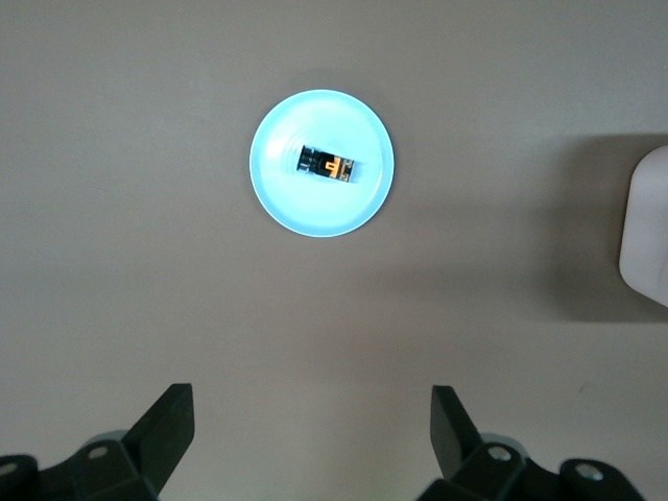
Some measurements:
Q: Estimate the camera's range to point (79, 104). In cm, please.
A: roughly 52.6 cm
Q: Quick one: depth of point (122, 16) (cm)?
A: roughly 50.3 cm
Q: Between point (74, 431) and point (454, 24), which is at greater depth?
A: point (74, 431)
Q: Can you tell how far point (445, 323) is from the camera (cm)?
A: roughly 57.8 cm
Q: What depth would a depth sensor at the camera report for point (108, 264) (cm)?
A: roughly 57.1 cm
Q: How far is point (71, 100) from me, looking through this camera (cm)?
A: roughly 52.5 cm
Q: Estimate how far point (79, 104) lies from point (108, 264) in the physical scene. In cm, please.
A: roughly 21.6 cm
